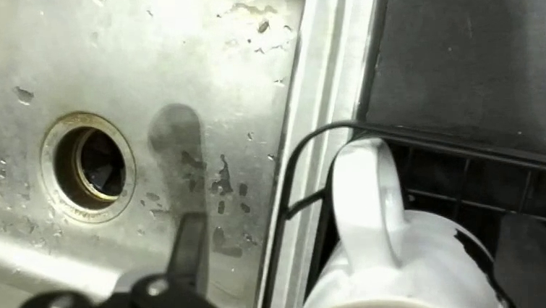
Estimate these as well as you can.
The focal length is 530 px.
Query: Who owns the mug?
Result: The photo doesn't show who owns it, so I can't tell.
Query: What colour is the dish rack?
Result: Black.
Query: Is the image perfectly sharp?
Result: No, it's a bit soft and grainy.
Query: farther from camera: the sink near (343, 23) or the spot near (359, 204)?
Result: The sink
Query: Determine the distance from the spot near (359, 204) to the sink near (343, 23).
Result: About 15.3 cm
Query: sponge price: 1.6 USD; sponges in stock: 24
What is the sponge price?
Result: 1.6 USD
